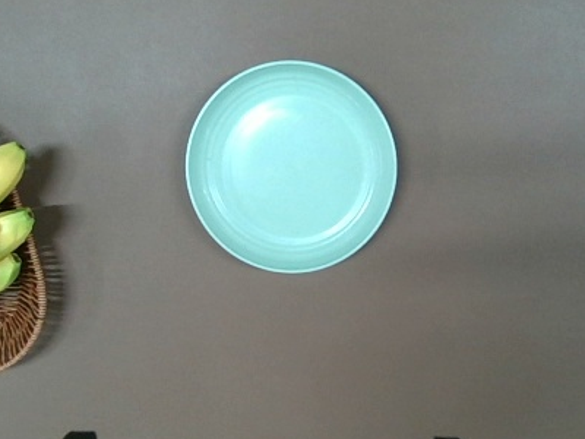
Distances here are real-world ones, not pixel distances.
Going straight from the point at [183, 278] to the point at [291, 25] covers 10.7 inches.
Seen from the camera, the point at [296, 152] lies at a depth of 21.8 inches.
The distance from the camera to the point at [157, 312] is 23.5 inches.
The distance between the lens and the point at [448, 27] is 20.9 inches.
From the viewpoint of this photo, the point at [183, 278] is 23.2 inches away.
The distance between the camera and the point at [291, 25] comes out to 21.1 inches.
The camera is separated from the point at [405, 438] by 24.2 inches.
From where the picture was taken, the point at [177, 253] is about 23.0 inches away.
